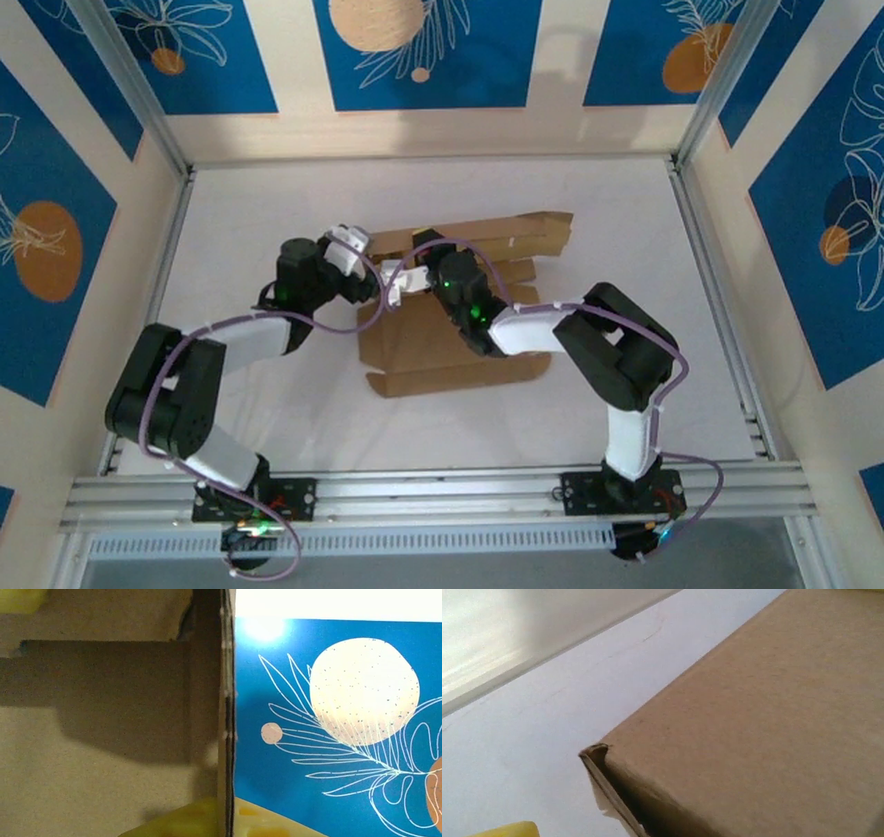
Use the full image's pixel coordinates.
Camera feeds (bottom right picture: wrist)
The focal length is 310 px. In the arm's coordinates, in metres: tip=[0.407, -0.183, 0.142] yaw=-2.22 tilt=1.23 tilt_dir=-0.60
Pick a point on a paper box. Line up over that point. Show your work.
Paper box: pixel (773, 731)
Where the gripper would land: (663, 835)
Gap right in the image ≈ 0.030 m
Gap up in the image ≈ 0.003 m
Image right, in the arm's axes = (cos(yaw), sin(yaw)) = (cos(-2.22), sin(-2.22)) = (-0.605, -0.797)
Image up, in the arm's axes = (-sin(yaw), cos(yaw)) = (0.797, -0.605)
Move = gap right × image right + gap up × image up = 0.030 × (-0.605, -0.797) + 0.003 × (0.797, -0.605) = (-0.016, -0.026) m
New position = tip + move = (0.407, -0.183) + (-0.016, -0.026) = (0.391, -0.209) m
Distance to move = √((-0.016)² + (-0.026)²) = 0.031 m
Lined up before moving (within 0.02 m)? 0.031 ≥ 0.02, so no
